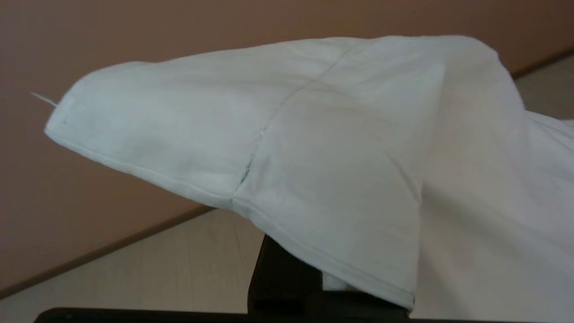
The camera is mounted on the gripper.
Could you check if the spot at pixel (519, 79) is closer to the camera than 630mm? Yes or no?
No.
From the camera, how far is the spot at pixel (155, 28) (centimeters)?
70.0cm.
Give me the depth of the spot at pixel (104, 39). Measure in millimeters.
677mm.
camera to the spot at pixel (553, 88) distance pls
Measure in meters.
1.185m.
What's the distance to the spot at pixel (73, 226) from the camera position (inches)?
40.1in.
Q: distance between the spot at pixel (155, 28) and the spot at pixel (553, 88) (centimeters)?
148.7cm.
